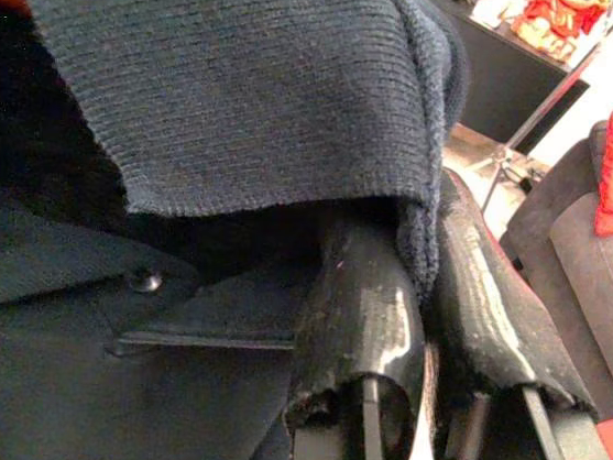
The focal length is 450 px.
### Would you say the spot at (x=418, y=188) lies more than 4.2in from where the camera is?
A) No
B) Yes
A

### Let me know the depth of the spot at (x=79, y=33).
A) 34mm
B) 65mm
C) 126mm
B

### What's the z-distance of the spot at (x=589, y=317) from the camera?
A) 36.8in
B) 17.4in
A

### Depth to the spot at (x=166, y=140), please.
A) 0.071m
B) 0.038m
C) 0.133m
A

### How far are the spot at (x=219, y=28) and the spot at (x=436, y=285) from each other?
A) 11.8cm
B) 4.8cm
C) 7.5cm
B

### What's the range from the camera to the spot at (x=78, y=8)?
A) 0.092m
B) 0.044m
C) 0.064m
C

